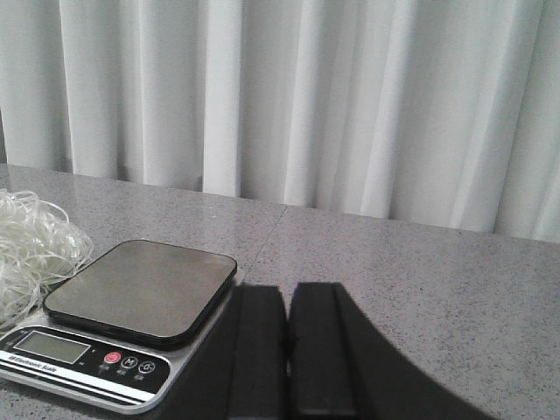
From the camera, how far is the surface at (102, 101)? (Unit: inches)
about 29.8 in
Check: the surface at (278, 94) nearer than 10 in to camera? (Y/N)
N
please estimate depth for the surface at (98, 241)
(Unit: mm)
about 556 mm
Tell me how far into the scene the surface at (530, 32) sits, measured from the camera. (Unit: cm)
about 58.8 cm
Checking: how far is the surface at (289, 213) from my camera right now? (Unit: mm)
about 694 mm
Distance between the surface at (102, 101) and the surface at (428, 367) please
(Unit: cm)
about 65.9 cm
